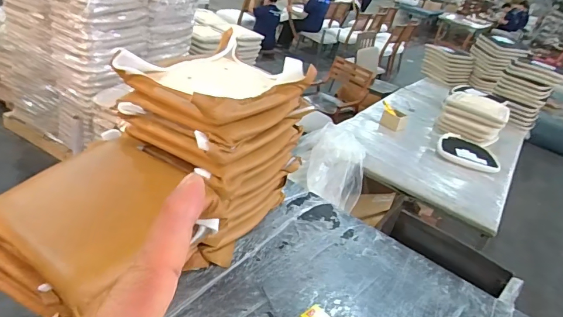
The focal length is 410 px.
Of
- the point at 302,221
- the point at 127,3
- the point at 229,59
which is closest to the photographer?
the point at 229,59

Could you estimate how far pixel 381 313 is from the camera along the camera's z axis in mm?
1367

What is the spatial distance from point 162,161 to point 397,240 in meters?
1.050

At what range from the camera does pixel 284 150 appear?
1.477m

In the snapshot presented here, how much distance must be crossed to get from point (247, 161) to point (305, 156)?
1.278 m

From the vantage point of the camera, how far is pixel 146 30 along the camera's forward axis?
8.549 ft

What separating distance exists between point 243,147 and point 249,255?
1.412 feet

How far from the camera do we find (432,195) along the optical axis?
228.0 cm

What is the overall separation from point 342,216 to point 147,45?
1783 mm

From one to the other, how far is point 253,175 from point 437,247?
846mm

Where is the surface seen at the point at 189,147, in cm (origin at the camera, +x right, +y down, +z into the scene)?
(-27.8, -3.3, 123.3)

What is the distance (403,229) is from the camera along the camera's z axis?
174.7 centimetres

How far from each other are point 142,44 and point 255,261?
185.5 centimetres

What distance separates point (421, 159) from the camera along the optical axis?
280.5 cm

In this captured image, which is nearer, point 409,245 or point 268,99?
point 268,99

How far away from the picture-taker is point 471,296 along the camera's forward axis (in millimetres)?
1529

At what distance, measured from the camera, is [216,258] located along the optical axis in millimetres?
1392

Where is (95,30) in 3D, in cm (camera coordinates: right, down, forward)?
(-106.3, -73.0, 233.6)

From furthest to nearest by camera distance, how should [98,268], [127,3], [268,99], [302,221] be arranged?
[127,3] > [302,221] > [268,99] > [98,268]

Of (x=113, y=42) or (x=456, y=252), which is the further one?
(x=113, y=42)

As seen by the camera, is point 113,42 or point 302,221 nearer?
point 302,221

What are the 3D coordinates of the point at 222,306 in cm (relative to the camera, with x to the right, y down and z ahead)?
(-17.8, 45.0, 124.1)

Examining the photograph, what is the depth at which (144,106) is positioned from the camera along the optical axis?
1253 millimetres
